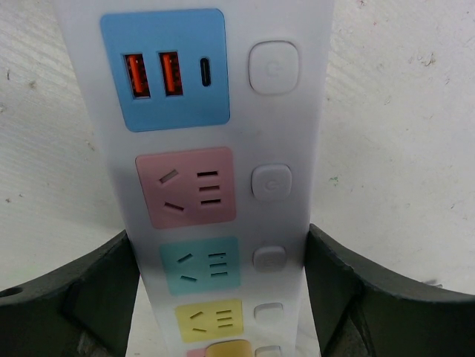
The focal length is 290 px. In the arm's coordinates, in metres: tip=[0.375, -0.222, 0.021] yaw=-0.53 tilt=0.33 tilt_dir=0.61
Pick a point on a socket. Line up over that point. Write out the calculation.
Socket: pixel (187, 185)
Going straight down, the gripper lands at: (226, 228)
Offset right in the image ~ -0.015 m
Offset up in the image ~ 0.042 m
Image right, in the arm's axes = (cos(yaw), sin(yaw)) = (cos(-0.53), sin(-0.53)) = (0.863, -0.506)
Image up, in the arm's axes = (-sin(yaw), cos(yaw)) = (0.506, 0.863)
Move = offset right * image right + offset up * image up = -0.015 * (0.863, -0.506) + 0.042 * (0.506, 0.863) = (0.008, 0.044) m
New position = tip + move = (0.375, -0.222) + (0.008, 0.044) = (0.383, -0.178) m
Length of the move = sqrt(0.008**2 + 0.044**2) = 0.045 m
Lined up to begin with (within 0.02 m)? 0.045 >= 0.02, so no
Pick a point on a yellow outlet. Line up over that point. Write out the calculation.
Yellow outlet: pixel (205, 321)
Going straight down, the gripper lands at: (226, 228)
Offset right in the image ~ -0.014 m
Offset up in the image ~ -0.042 m
Image right, in the arm's axes = (cos(yaw), sin(yaw)) = (cos(-0.53), sin(-0.53)) = (0.863, -0.506)
Image up, in the arm's axes = (-sin(yaw), cos(yaw)) = (0.506, 0.863)
Move = offset right * image right + offset up * image up = -0.014 * (0.863, -0.506) + (-0.042) * (0.506, 0.863) = (-0.033, -0.029) m
New position = tip + move = (0.375, -0.222) + (-0.033, -0.029) = (0.342, -0.251) m
Length of the move = sqrt((-0.033)**2 + (-0.029)**2) = 0.044 m
Lined up to begin with (within 0.02 m)? 0.044 >= 0.02, so no
